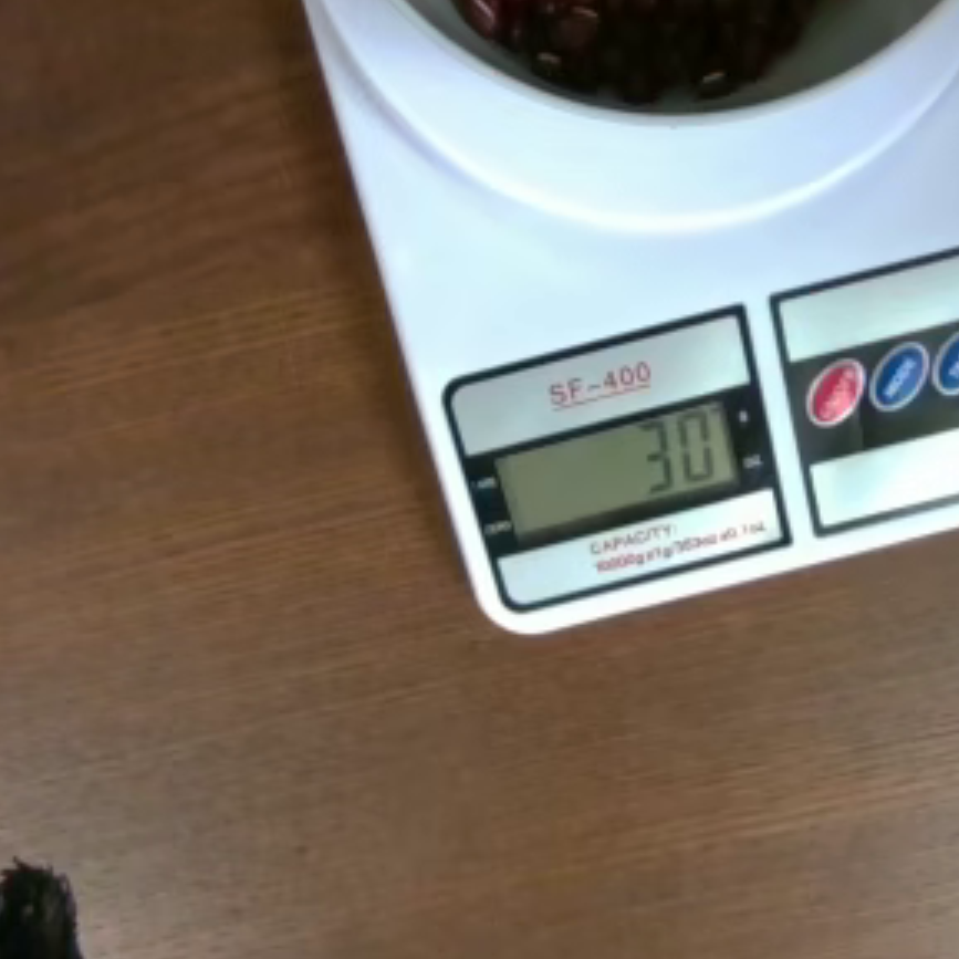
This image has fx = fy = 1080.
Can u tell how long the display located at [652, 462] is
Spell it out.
five centimetres
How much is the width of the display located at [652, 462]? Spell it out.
two centimetres
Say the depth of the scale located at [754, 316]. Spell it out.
twenty-three centimetres
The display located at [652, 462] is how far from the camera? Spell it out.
twenty-four centimetres
